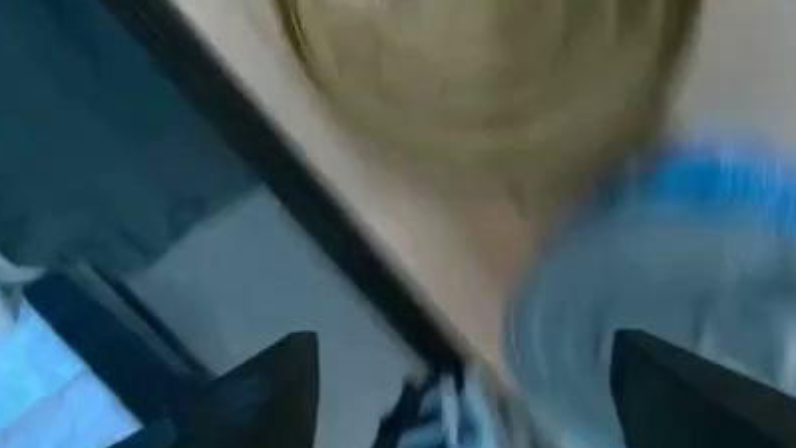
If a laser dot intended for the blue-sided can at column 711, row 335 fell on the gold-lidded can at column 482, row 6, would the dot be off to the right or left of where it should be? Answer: left
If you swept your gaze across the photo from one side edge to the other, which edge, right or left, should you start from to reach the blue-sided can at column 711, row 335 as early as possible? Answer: right
